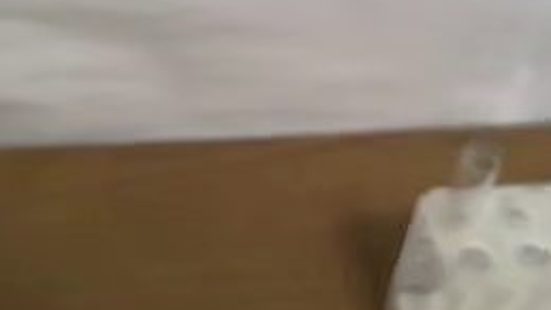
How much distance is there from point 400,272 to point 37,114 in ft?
0.838

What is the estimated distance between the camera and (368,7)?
1.415 feet

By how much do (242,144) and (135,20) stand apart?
121 millimetres

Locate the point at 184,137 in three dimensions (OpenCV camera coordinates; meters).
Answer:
(-0.064, -0.013, 0.486)

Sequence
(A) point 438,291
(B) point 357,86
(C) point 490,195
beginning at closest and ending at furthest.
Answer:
(A) point 438,291 → (C) point 490,195 → (B) point 357,86

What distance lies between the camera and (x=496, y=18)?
451 mm

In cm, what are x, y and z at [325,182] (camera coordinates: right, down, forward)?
(3.3, 1.8, 46.7)

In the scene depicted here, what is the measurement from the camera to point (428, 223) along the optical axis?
0.332 m

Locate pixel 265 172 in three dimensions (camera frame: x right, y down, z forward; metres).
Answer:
(-0.007, 0.011, 0.470)

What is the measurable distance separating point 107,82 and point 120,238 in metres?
0.101

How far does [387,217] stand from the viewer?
449mm

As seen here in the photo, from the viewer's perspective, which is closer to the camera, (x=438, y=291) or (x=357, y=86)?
(x=438, y=291)

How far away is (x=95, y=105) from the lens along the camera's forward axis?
0.455 metres

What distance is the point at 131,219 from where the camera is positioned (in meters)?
0.433

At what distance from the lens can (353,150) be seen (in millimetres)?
491

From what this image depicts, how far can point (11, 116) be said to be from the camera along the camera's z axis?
453 mm

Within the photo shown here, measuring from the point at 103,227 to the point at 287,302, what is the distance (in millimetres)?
122

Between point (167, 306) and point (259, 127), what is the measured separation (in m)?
0.151

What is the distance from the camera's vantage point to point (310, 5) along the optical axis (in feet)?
1.391

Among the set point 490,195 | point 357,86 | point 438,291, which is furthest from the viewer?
point 357,86

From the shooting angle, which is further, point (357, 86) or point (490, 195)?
point (357, 86)

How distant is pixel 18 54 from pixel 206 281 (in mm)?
180
